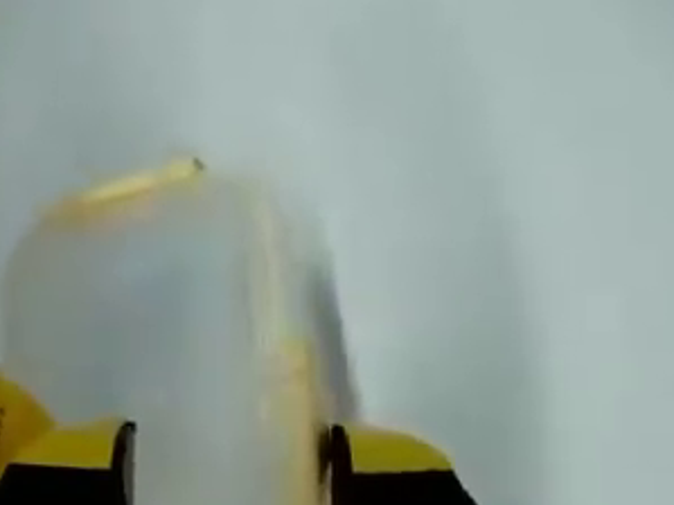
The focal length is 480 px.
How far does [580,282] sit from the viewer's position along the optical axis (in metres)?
0.180

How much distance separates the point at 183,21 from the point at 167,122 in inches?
3.07

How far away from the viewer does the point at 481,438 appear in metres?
0.170

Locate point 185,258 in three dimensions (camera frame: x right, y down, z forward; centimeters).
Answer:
(-6.9, 0.3, 21.3)

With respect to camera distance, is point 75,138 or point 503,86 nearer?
point 503,86

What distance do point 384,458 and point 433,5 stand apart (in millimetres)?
224

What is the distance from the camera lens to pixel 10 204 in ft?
0.810

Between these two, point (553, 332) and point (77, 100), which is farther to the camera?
point (77, 100)

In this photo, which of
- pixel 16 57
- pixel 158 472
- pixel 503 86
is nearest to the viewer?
pixel 158 472

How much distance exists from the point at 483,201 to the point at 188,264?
0.440 ft

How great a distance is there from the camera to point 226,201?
218 mm

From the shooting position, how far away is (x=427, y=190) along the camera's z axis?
0.665 ft

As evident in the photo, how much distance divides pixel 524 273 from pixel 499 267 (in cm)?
1.1

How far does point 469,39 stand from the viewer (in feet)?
0.723

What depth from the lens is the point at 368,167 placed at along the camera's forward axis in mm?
211

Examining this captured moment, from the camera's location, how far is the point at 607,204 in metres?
0.186

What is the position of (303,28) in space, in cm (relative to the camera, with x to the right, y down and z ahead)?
(-1.4, -12.2, 24.1)

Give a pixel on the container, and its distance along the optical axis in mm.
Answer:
[181, 346], 201 mm
